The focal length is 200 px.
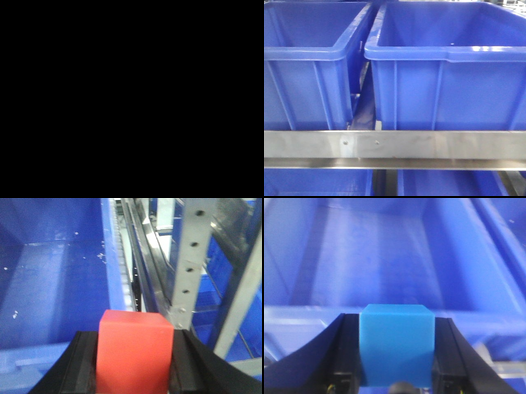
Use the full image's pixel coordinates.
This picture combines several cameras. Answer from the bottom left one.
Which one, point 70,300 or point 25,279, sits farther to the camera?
point 25,279

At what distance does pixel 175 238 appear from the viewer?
0.325 meters

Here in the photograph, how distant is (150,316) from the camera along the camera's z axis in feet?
0.351

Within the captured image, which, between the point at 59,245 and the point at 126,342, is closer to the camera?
the point at 126,342

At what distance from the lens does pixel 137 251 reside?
1.957 feet

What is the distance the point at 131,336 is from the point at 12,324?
0.424 metres

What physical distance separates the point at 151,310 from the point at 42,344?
240 mm

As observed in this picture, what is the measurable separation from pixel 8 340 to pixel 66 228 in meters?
0.344

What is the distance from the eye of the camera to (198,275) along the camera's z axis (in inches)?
14.42

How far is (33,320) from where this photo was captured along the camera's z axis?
0.436 m

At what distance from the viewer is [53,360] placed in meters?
0.205

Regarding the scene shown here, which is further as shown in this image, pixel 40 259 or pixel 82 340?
pixel 40 259

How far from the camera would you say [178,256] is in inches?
13.11

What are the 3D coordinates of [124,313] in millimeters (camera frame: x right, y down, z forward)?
(-4, 13, 107)

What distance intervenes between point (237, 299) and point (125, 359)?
0.393m

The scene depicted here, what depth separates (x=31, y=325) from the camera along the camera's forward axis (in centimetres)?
42.7

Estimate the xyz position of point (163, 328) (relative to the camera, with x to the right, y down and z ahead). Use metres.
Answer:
(0.014, 0.017, 0.088)

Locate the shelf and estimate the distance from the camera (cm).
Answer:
(191, 259), 33.5 cm

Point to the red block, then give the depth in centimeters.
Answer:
(134, 351), 9.0 centimeters
